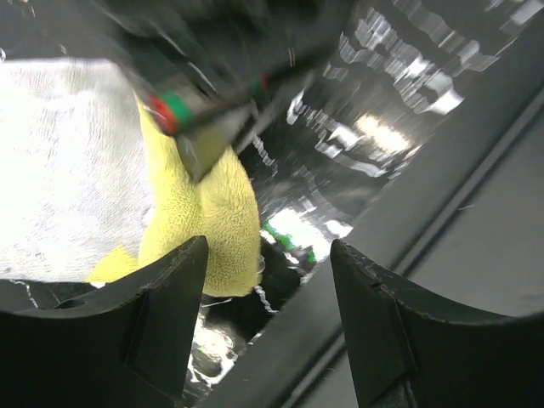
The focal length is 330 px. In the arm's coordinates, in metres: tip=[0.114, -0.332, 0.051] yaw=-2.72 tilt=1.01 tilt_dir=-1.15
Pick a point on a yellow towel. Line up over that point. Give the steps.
Yellow towel: pixel (216, 208)
Going straight down, the gripper lands at: (269, 251)
Gap right in the image ≈ -0.025 m
Gap up in the image ≈ 0.019 m
Image right, in the arm's axes = (cos(yaw), sin(yaw)) = (cos(-2.72), sin(-2.72)) = (-0.912, -0.409)
Image up, in the arm's axes = (-sin(yaw), cos(yaw)) = (0.409, -0.912)
Move = gap right × image right + gap up × image up = -0.025 × (-0.912, -0.409) + 0.019 × (0.409, -0.912) = (0.031, -0.007) m
New position = tip + move = (0.114, -0.332) + (0.031, -0.007) = (0.145, -0.339) m
Distance to move = √(0.031² + (-0.007)²) = 0.032 m
Already lined up (within 0.02 m)? 0.032 ≥ 0.02, so no
